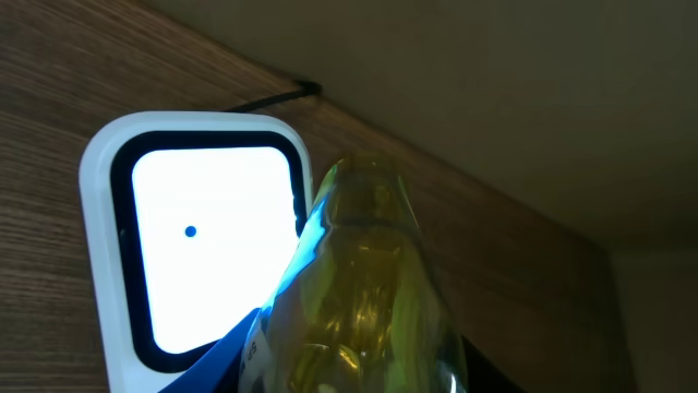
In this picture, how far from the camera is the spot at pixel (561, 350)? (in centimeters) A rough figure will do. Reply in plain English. The spot at pixel (561, 350) lies at roughly 45 cm from the camera.
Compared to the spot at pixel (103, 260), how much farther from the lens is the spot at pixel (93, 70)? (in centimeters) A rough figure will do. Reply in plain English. Relative to the spot at pixel (103, 260), the spot at pixel (93, 70) is further back by 8 cm.
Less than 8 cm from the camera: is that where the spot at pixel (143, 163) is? no
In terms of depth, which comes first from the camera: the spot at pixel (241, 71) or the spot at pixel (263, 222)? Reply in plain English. Of the spot at pixel (263, 222) and the spot at pixel (241, 71), the one nearer the lens is the spot at pixel (263, 222).
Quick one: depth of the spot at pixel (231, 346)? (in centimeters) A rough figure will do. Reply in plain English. The distance from the camera to the spot at pixel (231, 346) comes out to 7 cm.
